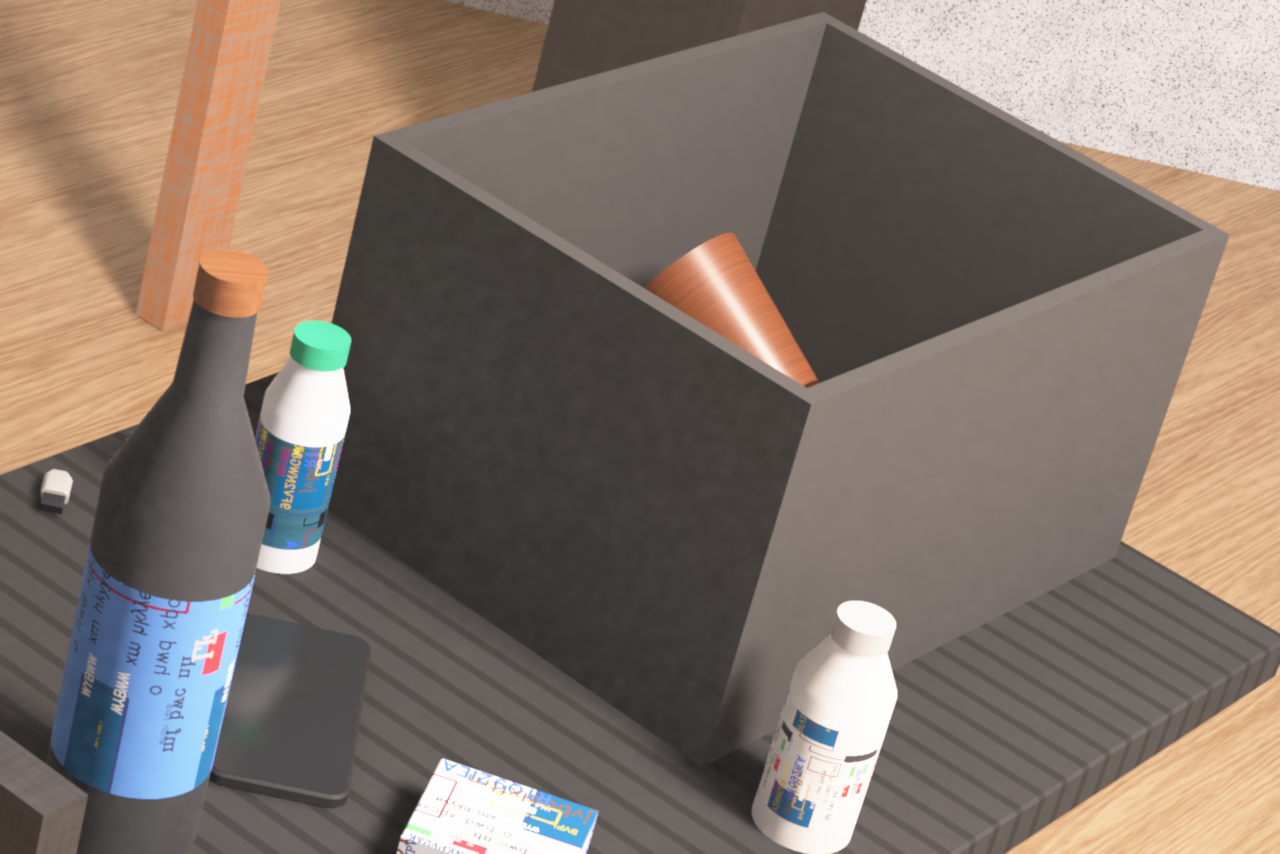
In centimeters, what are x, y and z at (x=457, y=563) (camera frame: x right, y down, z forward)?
(-9.8, 7.3, 199.6)

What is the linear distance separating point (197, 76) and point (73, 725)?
6.344ft

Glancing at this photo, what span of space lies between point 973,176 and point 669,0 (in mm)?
1610

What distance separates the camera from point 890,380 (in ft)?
6.13

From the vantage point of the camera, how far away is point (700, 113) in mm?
2178

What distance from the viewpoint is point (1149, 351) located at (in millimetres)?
2104

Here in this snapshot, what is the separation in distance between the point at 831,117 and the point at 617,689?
46.6 cm

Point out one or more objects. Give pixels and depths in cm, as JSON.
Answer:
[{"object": "bottle", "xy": [829, 734], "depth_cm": 184.2}]

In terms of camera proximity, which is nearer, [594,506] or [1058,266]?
[594,506]

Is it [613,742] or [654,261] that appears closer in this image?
[613,742]

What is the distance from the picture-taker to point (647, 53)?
12.499 ft

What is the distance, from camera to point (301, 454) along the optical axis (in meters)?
1.95

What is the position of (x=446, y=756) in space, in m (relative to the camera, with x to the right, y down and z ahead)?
(-0.097, 0.166, 1.874)

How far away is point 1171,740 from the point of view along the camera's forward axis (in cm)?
210.0

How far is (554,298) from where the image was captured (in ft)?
6.25

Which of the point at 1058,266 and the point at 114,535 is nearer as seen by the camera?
the point at 114,535

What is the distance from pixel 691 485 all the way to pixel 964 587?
251mm

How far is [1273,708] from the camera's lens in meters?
3.59
